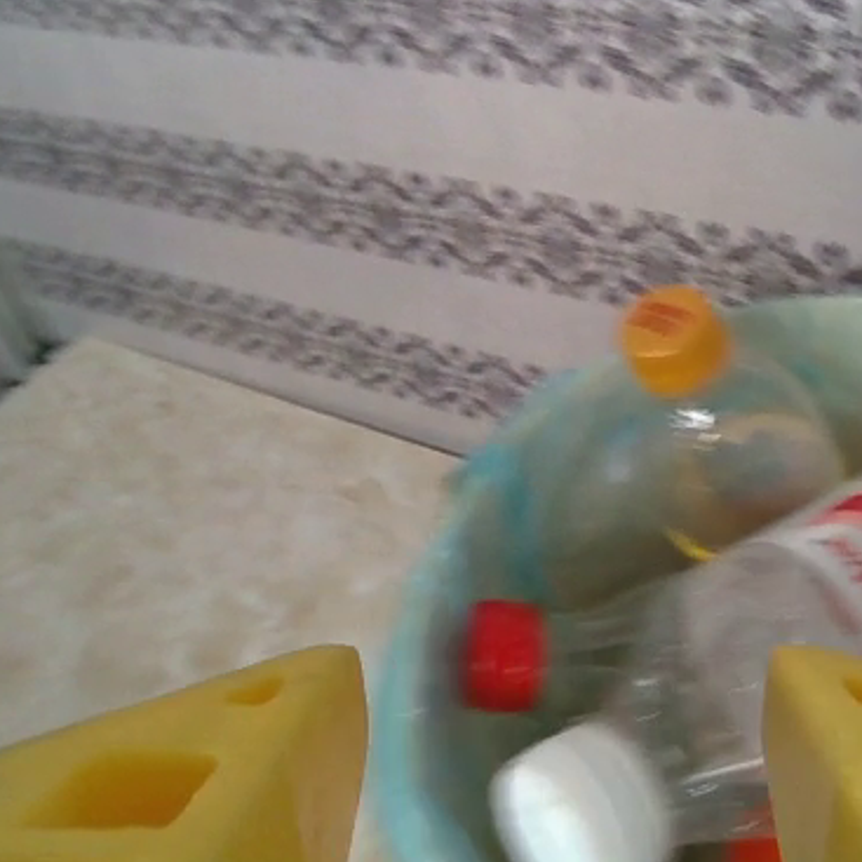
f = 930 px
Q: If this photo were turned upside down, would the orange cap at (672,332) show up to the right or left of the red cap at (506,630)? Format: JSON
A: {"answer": "left"}
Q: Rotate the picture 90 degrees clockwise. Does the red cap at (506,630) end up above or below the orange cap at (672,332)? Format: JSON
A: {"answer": "above"}
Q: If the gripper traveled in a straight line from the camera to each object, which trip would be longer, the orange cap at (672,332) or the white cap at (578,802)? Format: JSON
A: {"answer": "the orange cap"}
